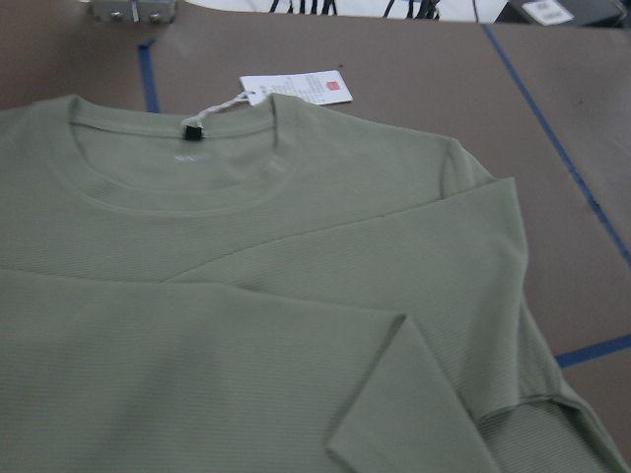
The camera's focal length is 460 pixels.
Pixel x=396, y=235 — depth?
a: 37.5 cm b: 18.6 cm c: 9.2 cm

a

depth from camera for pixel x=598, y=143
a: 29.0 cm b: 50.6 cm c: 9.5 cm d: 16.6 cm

b

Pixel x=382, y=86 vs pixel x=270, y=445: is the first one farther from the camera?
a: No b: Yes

b

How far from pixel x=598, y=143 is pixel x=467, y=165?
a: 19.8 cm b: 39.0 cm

a

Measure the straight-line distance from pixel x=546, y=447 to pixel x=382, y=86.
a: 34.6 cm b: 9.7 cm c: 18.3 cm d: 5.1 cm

a

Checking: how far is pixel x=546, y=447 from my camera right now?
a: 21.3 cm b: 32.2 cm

b

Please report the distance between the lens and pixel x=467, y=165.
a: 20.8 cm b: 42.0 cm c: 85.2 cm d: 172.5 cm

b

